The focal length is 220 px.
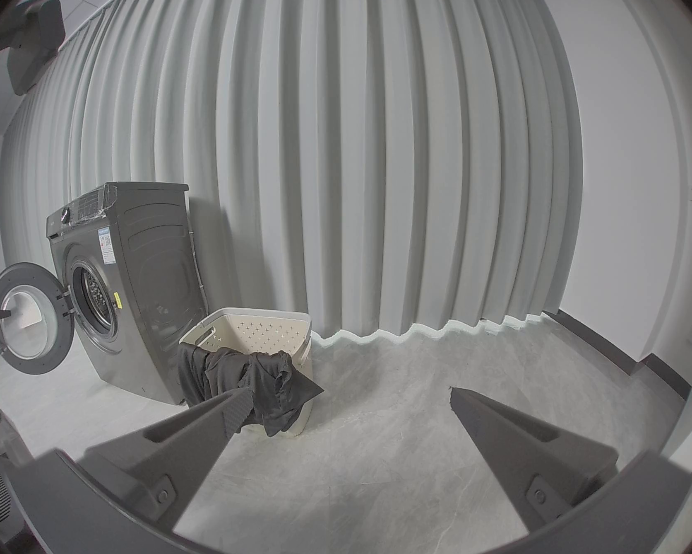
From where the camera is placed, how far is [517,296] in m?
1.102

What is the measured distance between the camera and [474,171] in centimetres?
87.9

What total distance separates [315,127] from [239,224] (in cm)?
55.9

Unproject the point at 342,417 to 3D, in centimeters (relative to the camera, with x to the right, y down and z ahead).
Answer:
(-1.3, 50.5, 68.9)

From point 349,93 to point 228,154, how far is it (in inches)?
24.02

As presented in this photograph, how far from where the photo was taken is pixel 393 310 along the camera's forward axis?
111.6cm

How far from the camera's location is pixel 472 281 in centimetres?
108.0

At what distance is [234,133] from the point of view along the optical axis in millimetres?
812

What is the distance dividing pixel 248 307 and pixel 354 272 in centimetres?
58.8

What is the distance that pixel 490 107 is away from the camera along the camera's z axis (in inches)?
29.03

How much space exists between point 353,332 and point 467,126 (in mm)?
1195

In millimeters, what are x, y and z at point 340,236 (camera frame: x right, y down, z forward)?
(-25, -193, 1014)

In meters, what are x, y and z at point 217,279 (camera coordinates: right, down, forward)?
(-0.682, 0.008, 1.035)

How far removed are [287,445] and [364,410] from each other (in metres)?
0.305

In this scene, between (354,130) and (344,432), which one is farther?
(354,130)

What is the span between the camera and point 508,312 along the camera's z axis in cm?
116.2

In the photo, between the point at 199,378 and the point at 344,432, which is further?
the point at 344,432

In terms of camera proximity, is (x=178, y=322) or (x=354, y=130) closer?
(x=178, y=322)

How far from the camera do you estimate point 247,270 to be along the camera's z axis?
1031 millimetres

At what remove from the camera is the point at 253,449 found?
1.791 ft

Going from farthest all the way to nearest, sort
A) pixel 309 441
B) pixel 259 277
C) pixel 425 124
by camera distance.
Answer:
pixel 259 277
pixel 425 124
pixel 309 441

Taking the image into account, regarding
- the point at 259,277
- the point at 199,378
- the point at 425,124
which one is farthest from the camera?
the point at 259,277

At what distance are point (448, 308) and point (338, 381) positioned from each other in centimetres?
71.9
